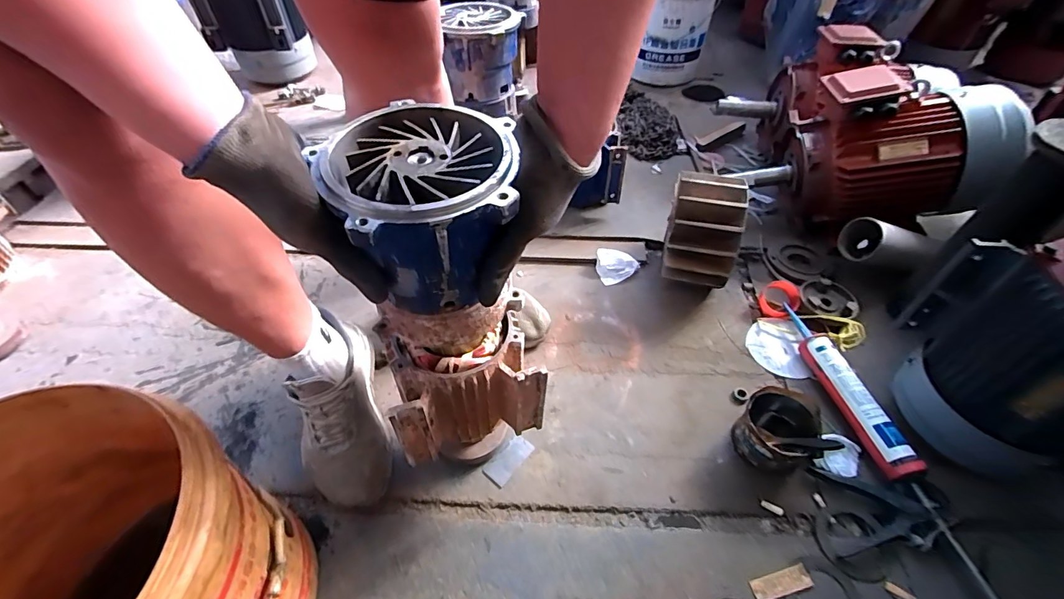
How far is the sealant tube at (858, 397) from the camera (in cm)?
75.1
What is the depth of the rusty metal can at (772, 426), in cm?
67.6
